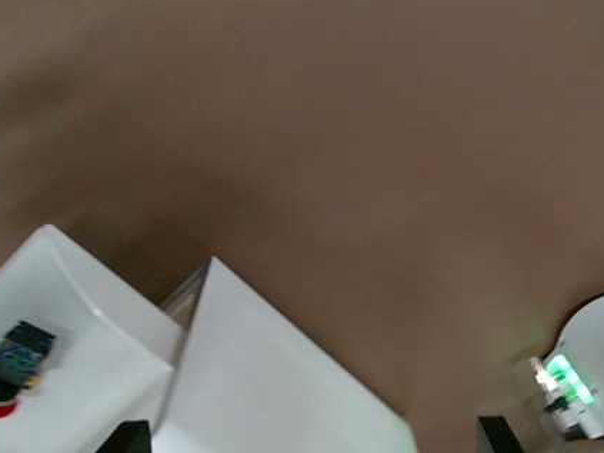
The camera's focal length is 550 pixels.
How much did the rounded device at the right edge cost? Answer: The photo doesn't show what it cost, so I can't tell.
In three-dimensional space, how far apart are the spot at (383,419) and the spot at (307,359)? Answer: 14.2 cm.
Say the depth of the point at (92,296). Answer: 43.7 cm.
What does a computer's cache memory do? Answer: Stores frequently used data for faster access
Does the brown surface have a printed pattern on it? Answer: No, it looks plain brown, with only soft shadows and uneven shading.
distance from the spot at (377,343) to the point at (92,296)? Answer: 36.8 cm.
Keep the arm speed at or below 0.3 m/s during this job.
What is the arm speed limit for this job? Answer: The arm speed limit is 0.3 m/s.
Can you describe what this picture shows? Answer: A tilted, slightly blurry view of a plain brown surface with white angular objects along the bottom left, dark gripper tips at the bottom edge, and a rounded white device with a glowing green light at the right.
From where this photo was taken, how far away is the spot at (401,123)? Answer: 57.9 cm.
